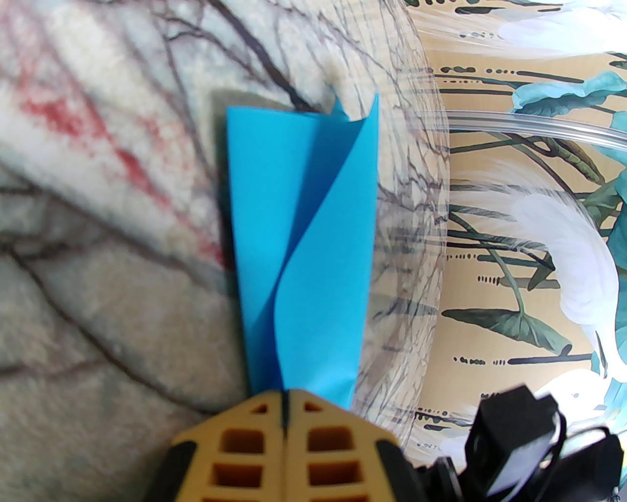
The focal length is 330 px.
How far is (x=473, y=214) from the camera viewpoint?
0.627 meters

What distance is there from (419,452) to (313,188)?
871 mm

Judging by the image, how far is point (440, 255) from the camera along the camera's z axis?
505mm

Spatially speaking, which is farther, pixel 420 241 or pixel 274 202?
pixel 420 241

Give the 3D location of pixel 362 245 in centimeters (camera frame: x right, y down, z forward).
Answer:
(2.5, 0.1, 10.1)

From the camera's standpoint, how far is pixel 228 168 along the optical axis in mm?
78

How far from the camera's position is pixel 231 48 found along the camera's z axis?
7.3cm

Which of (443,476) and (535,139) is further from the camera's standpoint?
(535,139)

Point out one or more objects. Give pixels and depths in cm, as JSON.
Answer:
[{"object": "paper plane", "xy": [303, 235], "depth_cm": 8.9}]

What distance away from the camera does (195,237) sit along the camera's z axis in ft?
0.233

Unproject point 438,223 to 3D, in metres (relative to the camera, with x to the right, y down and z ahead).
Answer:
(0.226, -0.027, 0.441)

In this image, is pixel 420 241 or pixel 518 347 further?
pixel 518 347

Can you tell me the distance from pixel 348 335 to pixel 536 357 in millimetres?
736

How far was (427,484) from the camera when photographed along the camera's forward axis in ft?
0.475

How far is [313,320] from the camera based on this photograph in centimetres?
9.4

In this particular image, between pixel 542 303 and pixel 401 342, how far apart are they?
523mm

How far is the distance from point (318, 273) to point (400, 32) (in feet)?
0.846

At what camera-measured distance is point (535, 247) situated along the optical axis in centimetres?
54.5
